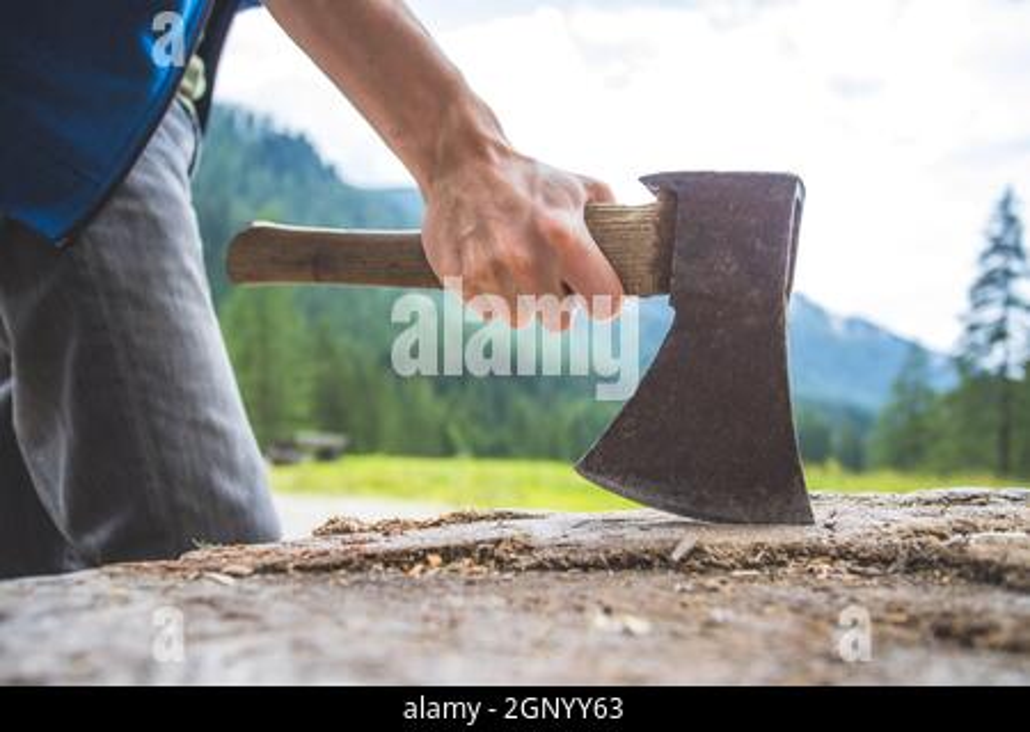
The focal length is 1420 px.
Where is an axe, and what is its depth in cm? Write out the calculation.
Position in the image: (701, 360)
Endpoints: (252, 227), (788, 383)
Size in the image = √((788 - 252)² + (383 - 227)²) = 558 px
Real size ≈ 29.4 cm
Depth = focal length × real size / size in the image = 1420 × 29.4 / 558 = 74.8 cm
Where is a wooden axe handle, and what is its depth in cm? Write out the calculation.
Position in the image: (410, 266)
Endpoints: (227, 261), (667, 243)
Size in the image = √((667 - 227)² + (261 - 243)²) = 440 px
Real size ≈ 27.2 cm
Depth = focal length × real size / size in the image = 1420 × 27.2 / 440 = 87.8 cm
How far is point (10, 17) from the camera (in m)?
0.885
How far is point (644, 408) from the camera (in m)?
0.755
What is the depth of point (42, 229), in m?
0.927
